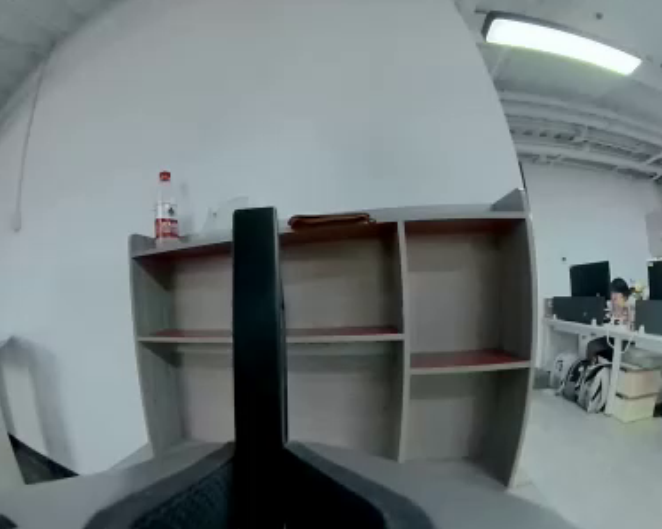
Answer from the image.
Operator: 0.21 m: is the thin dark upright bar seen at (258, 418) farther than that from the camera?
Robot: nope
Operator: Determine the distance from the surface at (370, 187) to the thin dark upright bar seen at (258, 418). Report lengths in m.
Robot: 0.638 m
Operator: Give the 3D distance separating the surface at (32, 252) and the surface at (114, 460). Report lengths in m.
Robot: 1.034 m
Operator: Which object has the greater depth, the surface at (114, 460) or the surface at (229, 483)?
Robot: the surface at (114, 460)
